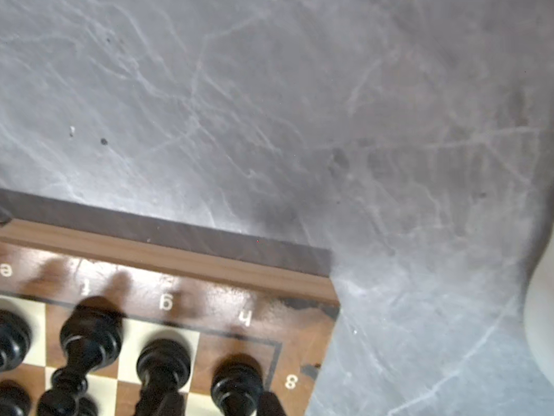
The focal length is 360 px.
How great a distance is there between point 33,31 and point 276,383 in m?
0.128

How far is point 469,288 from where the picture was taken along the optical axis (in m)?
0.137

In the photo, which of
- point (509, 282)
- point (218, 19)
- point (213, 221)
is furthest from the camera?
point (509, 282)

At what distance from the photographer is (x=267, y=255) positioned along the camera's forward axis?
0.124 meters

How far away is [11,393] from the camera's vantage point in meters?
0.113

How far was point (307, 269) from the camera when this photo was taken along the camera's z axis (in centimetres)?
12.7

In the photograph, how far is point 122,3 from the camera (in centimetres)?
9.1

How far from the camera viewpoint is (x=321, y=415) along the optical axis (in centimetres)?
15.3

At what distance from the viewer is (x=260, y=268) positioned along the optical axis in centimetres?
12.2

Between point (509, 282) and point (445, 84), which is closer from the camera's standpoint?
point (445, 84)

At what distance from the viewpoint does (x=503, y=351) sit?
0.149m

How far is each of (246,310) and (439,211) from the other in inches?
2.71

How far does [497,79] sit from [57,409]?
0.144m

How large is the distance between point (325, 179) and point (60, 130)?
0.084 m

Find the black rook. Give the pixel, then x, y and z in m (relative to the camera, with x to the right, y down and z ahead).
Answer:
(237,383), at (-0.014, 0.053, 0.114)

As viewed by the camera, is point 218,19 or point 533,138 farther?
point 533,138

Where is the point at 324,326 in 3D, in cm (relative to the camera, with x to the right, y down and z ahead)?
(1.4, 3.6, 11.8)

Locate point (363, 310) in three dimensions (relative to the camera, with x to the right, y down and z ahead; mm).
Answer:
(30, 35, 136)
